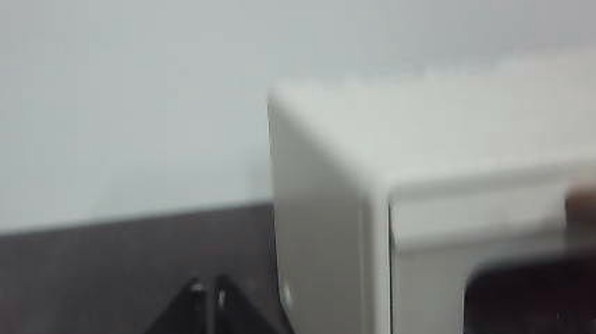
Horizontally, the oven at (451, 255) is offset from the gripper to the right.
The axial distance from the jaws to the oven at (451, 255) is 0.12 m.
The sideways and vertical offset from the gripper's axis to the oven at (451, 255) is 0.10 m to the right and 0.07 m down.
